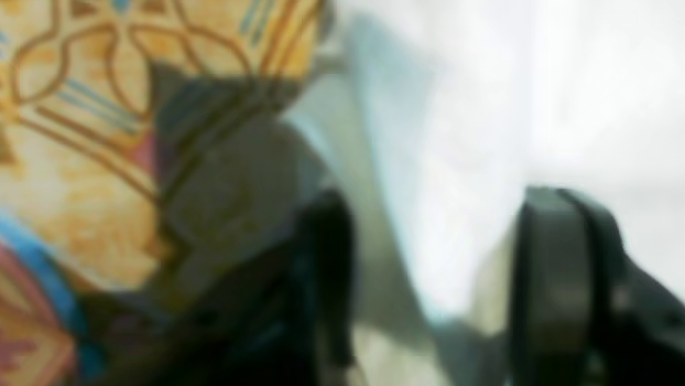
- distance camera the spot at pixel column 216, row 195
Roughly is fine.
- roughly 116 millimetres
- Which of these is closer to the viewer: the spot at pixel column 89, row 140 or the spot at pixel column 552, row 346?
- the spot at pixel column 552, row 346
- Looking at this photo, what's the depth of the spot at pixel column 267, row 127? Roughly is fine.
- roughly 111 millimetres
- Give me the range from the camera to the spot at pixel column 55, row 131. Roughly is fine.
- roughly 114 millimetres
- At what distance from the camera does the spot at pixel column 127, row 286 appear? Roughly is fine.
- roughly 122 millimetres
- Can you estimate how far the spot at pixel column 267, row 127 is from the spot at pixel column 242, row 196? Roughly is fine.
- roughly 14 millimetres
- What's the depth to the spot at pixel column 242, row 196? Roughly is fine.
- roughly 116 millimetres
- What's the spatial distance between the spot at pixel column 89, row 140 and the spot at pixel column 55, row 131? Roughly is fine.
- roughly 6 millimetres
